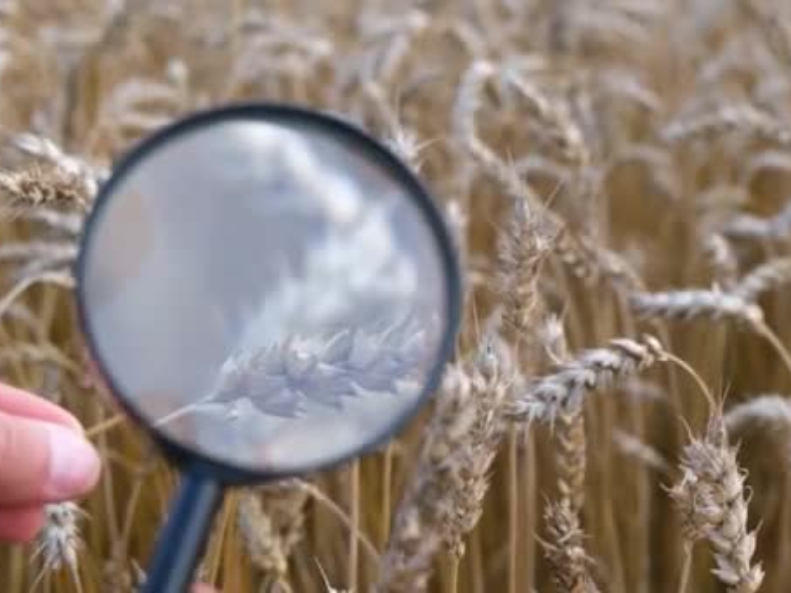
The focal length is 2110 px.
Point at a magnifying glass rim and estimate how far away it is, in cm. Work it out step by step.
Pixel: (295, 123)
Opposite edges: (226, 481), (309, 110)
Span in the image = √((309 − 226)² + (481 − 110)²) = 380 px
True span ≈ 7.4 cm
Distance = focal length × true span ÷ span in the image = 2110 × 7.4 ÷ 380 = 41.1 cm
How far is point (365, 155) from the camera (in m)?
0.423
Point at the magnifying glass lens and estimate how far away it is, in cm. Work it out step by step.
Pixel: (266, 292)
Opposite edges: (89, 222), (439, 361)
Span in the image = √((439 − 89)² + (361 − 222)²) = 377 px
True span ≈ 7.7 cm
Distance = focal length × true span ÷ span in the image = 2110 × 7.7 ÷ 377 = 43.1 cm
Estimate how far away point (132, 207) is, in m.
0.425
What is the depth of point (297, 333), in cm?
43.7
